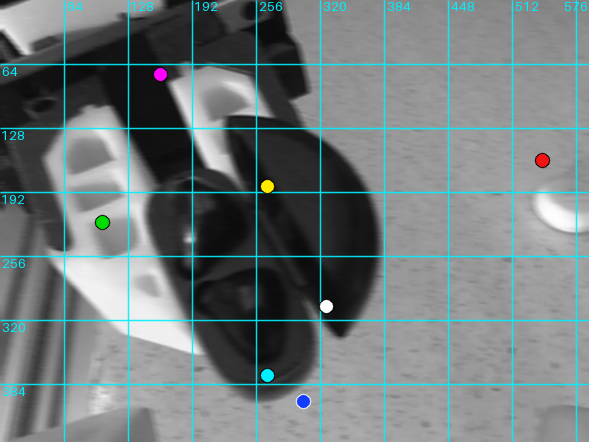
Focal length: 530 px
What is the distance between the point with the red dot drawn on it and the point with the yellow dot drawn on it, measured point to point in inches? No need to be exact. 15
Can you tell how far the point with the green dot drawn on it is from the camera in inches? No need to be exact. 5
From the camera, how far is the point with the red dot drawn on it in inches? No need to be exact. 17
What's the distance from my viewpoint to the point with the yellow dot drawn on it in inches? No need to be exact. 4
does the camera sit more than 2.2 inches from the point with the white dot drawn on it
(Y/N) Y.
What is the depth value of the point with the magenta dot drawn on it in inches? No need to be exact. 6
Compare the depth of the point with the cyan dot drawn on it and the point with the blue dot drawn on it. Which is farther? point with the blue dot drawn on it
